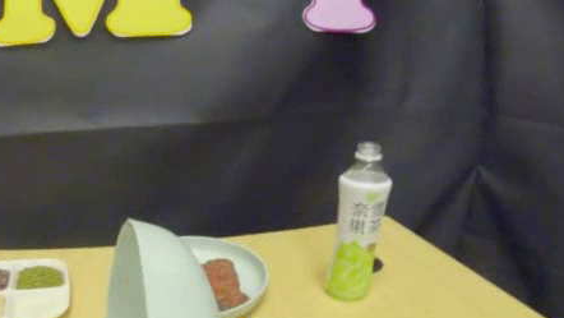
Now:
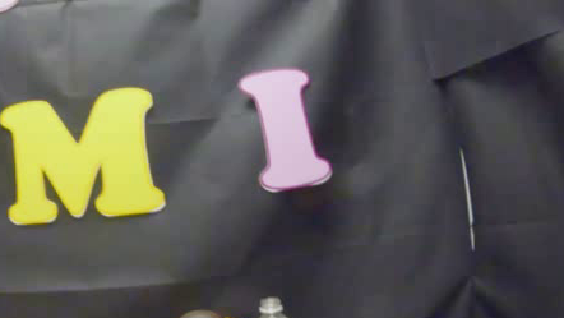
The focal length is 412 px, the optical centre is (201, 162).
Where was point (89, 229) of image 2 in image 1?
[95, 52]
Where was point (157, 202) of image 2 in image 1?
[183, 24]
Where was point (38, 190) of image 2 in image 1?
[33, 3]
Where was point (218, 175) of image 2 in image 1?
[258, 2]
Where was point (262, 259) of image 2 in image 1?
[293, 107]
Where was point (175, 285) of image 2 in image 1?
[199, 126]
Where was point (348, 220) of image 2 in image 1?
[379, 80]
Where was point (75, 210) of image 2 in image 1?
[79, 27]
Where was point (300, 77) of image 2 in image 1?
out of view
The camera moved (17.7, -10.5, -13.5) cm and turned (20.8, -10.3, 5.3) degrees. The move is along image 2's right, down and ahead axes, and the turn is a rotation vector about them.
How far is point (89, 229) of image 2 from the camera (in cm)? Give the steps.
Match in image 1: (95, 52)
Lens distortion: too large to triangulate
Depth: about 83.8 cm
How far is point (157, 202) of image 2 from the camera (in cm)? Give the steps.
Match in image 1: (183, 24)
Lens distortion: too large to triangulate
Depth: about 86.4 cm
